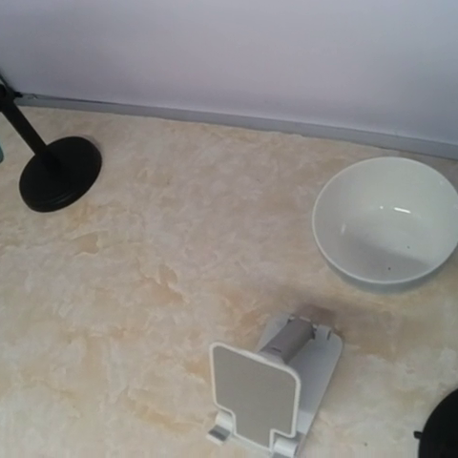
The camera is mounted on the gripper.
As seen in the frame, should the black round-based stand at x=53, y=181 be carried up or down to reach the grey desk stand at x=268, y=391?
down
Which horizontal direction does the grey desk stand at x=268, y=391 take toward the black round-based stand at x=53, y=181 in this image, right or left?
left
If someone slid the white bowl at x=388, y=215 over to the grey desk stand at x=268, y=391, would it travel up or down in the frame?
down
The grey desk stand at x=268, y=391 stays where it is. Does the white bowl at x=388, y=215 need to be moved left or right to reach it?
left
